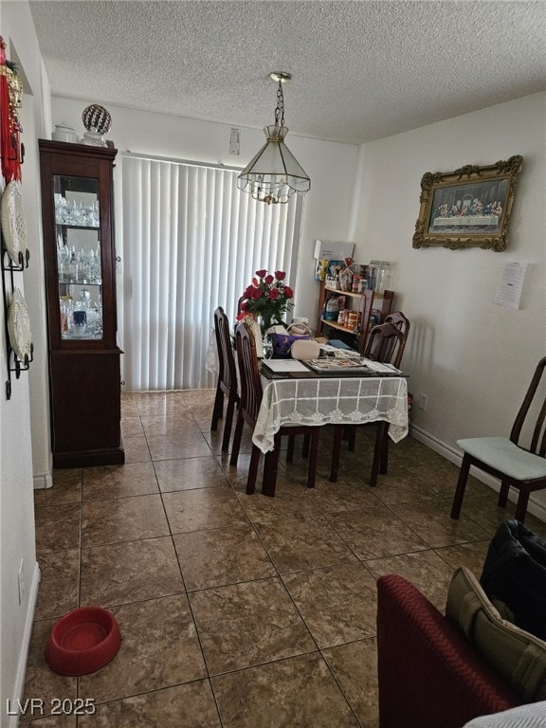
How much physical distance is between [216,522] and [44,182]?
2.14m

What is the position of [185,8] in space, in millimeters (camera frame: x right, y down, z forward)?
(-405, -1643, 2150)

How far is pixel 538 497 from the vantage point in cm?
286

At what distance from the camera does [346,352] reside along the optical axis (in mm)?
3316

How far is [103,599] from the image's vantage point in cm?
197

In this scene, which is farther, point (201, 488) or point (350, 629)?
point (201, 488)

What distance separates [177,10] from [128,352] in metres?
2.89

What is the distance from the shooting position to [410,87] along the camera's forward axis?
2953 millimetres

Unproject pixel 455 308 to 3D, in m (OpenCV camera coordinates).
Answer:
(1.37, -0.42, 3.49)

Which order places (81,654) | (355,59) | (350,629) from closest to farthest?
(81,654)
(350,629)
(355,59)

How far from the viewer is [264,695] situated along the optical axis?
1.61 meters

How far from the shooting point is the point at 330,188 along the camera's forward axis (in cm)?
475

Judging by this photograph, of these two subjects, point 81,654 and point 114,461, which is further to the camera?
point 114,461

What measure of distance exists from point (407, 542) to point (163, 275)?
312cm

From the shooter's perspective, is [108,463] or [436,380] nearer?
[108,463]

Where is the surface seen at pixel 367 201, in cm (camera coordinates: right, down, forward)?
(93, -161, 461)

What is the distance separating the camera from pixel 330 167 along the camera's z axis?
4.70 metres

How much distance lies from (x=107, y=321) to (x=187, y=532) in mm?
1387

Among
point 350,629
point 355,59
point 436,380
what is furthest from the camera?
point 436,380

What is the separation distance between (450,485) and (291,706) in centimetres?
201

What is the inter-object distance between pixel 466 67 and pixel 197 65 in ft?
5.14

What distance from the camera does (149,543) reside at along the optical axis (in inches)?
92.5

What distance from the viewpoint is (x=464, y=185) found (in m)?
3.36
